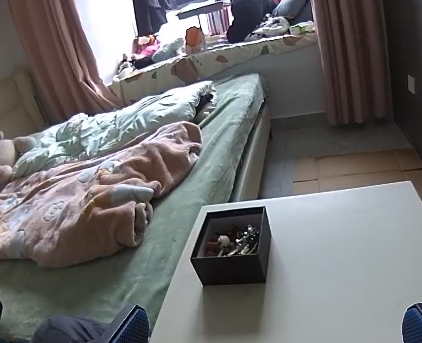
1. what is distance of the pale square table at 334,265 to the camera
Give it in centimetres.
39.3
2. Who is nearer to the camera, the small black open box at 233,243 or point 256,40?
small black open box at 233,243
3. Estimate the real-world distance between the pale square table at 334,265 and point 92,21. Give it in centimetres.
246.6
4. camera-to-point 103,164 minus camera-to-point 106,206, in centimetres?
20.5
